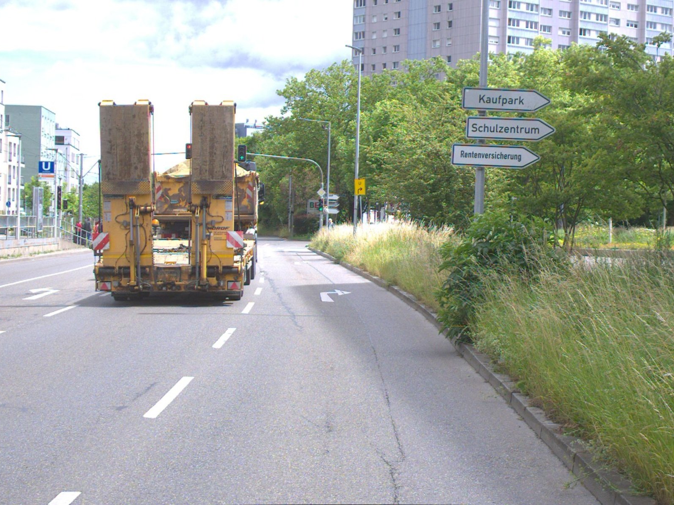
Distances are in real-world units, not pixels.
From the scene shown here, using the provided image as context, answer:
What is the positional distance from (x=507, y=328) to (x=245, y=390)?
2.60m

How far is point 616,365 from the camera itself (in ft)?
30.3

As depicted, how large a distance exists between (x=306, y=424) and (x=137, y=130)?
13715 mm

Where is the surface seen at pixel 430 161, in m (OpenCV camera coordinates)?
(3.78, -3.64, 58.13)

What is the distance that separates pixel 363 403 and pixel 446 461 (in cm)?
302

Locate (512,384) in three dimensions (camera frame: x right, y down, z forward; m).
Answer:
(1.55, 1.16, 12.77)

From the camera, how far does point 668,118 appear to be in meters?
17.0

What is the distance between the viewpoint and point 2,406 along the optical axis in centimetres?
1195

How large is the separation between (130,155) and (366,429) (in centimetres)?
1394

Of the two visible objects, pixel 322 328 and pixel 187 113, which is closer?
pixel 322 328

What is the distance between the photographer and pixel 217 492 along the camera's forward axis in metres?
8.25

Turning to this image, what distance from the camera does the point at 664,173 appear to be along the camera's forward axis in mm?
17655

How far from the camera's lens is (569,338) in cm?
1118

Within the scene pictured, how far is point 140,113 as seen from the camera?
2396 centimetres

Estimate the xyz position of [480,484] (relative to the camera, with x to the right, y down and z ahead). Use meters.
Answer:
(0.86, 1.39, 8.69)

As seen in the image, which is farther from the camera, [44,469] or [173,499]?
[44,469]

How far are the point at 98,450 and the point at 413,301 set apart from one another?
56.4 ft

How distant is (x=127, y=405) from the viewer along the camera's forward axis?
1211 centimetres

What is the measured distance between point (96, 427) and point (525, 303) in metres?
4.71

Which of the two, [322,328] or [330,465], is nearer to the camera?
[330,465]

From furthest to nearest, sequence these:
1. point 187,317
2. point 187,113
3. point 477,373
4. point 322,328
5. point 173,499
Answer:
point 187,113
point 187,317
point 322,328
point 477,373
point 173,499

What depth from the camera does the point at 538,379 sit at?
1155 cm

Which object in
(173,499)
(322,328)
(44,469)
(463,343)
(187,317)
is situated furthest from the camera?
(187,317)
